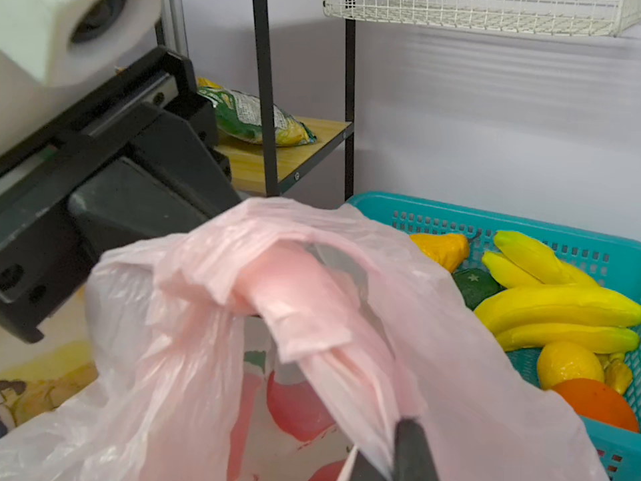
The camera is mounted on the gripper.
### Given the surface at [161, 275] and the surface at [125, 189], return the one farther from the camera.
surface at [125, 189]

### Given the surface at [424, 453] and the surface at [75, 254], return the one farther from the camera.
surface at [75, 254]

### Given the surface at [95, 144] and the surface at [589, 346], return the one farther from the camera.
surface at [589, 346]

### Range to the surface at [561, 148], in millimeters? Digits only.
478

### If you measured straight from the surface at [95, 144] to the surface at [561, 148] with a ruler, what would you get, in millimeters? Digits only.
480

